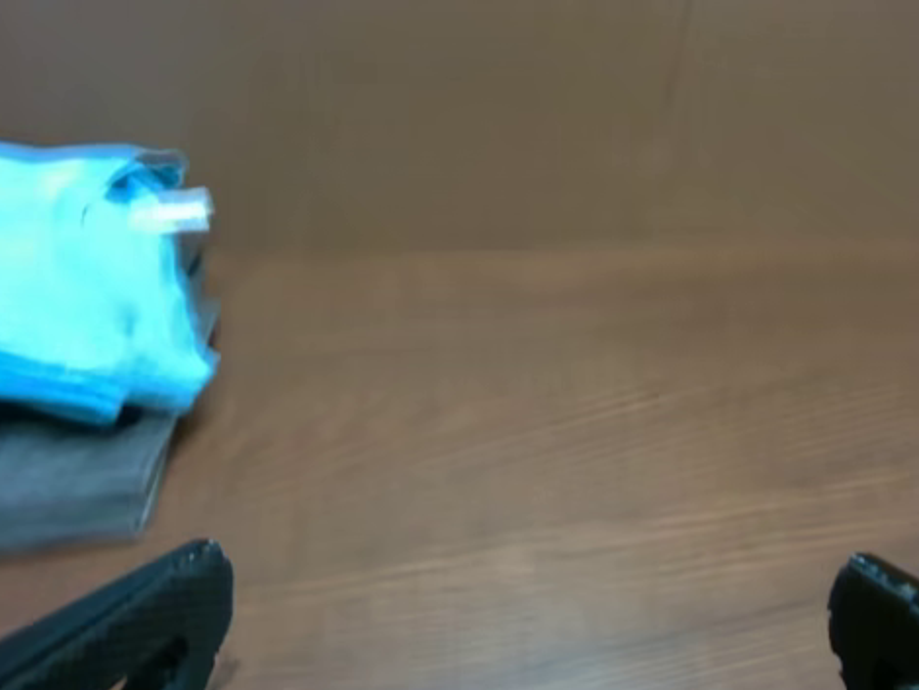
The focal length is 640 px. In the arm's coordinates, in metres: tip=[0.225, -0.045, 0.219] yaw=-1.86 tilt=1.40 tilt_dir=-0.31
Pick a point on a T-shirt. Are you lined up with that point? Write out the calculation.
T-shirt: pixel (28, 264)
Spot straight below the gripper: below the picture
Gap right in the picture ≈ -0.268 m
Gap up in the picture ≈ 0.251 m
Picture right, in the arm's axes = (cos(yaw), sin(yaw)) = (cos(-1.86), sin(-1.86)) = (-0.285, -0.958)
Picture up, in the arm's axes = (-sin(yaw), cos(yaw)) = (0.958, -0.285)
Move = gap right × picture right + gap up × picture up = -0.268 × (-0.285, -0.958) + 0.251 × (0.958, -0.285) = (0.317, 0.185) m
New position = tip + move = (0.225, -0.045) + (0.317, 0.185) = (0.542, 0.140) m
Distance to move = √(0.317² + 0.185²) = 0.367 m
Lined up (within 0.02 m)? 0.367 ≥ 0.02, so no
